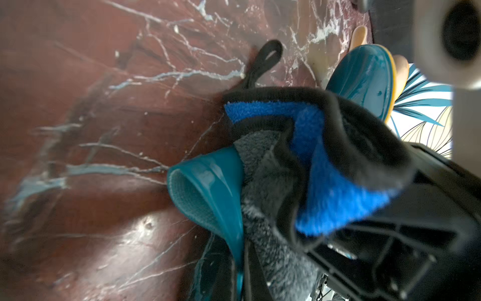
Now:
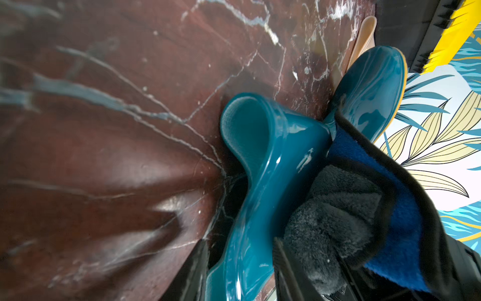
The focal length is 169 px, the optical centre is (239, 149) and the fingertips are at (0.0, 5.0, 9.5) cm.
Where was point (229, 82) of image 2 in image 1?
[211, 129]
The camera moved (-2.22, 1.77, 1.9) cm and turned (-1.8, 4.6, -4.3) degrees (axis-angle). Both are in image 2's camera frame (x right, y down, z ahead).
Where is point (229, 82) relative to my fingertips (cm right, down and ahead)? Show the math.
In image 1: (211, 129)
Lens distortion: small, but non-square pixels can throw off triangulation
Depth by eye ≈ 10.0 cm
Right of the camera ≈ -0.6 cm
Down from the camera ≈ -3.7 cm
From the fingertips = (right, down, depth) - fingertips = (-0.6, -3.7, 10.0) - (0.0, 5.0, 9.5) = (-0.6, -8.7, 0.5) cm
Between the fingers? no
